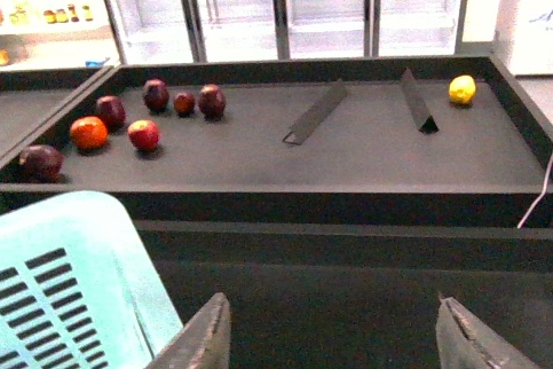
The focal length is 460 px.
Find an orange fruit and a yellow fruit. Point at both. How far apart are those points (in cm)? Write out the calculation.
Orange fruit: pixel (89, 133), depth ≈ 111.2 cm
Yellow fruit: pixel (460, 88), depth ≈ 118.9 cm
Offset in the image plane ≈ 94.5 cm
Depth offset = 118.9 − 111.2 = 7.7 cm
Total distance = √(offset in the image plane² + depth offset²) = √(94.5² + 7.7²) = 94.8 cm
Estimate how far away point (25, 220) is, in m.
0.293
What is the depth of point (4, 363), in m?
0.336
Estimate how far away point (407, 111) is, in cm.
119.6
